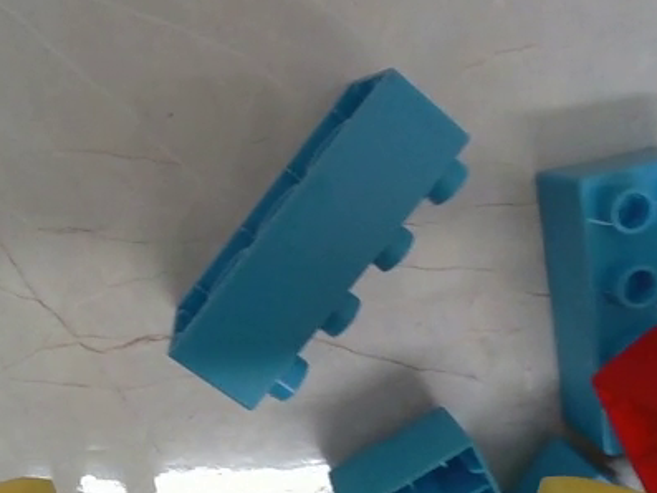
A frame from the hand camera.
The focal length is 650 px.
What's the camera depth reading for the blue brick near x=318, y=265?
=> 11.5 centimetres.
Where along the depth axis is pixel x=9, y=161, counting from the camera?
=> 13.1 centimetres.
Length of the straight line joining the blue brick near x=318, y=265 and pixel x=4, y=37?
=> 7.8 centimetres.
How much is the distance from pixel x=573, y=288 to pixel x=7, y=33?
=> 13.0 centimetres.
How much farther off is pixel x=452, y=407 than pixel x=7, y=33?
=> 3.2 centimetres.
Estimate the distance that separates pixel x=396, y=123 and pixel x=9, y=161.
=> 8.0 centimetres.
